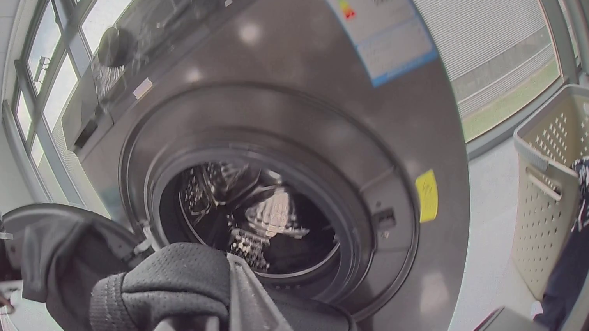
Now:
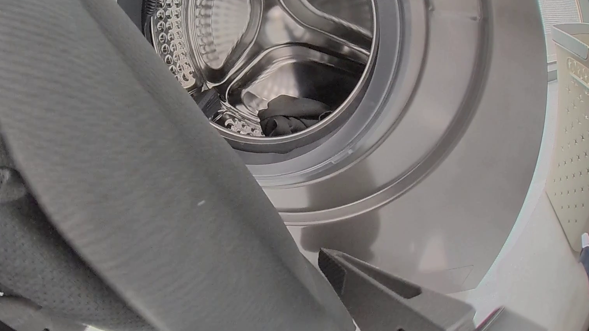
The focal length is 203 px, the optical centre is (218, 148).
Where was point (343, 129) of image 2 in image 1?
[318, 295]
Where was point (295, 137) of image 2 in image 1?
[290, 279]
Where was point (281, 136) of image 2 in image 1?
[280, 276]
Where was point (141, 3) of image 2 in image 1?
[175, 187]
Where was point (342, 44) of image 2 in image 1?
hidden
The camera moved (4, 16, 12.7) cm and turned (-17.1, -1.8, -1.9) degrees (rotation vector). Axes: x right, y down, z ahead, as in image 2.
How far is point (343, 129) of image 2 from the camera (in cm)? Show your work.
In image 1: (318, 295)
Lens distortion: too large to triangulate
Estimated depth ≈ 16.0 cm
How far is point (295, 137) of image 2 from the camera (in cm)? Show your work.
In image 1: (290, 279)
Lens distortion: too large to triangulate
Estimated depth ≈ 25.8 cm
